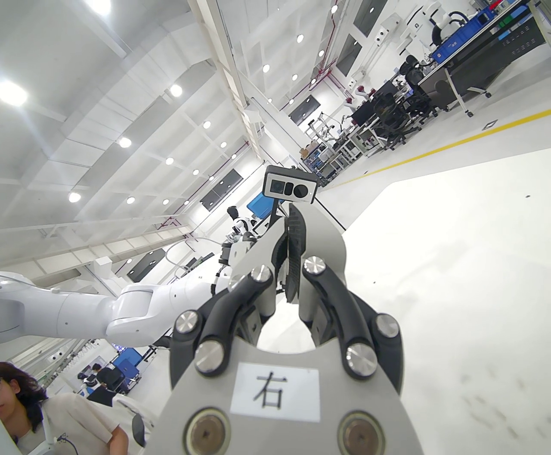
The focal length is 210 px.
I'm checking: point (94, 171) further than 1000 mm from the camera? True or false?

True.

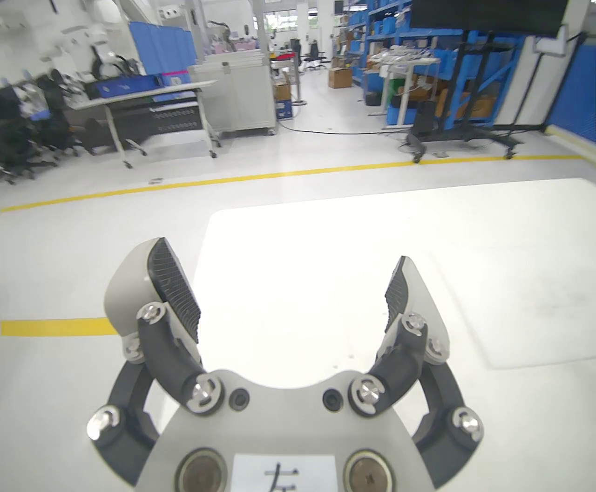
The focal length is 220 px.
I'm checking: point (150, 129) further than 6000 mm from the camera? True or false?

False.

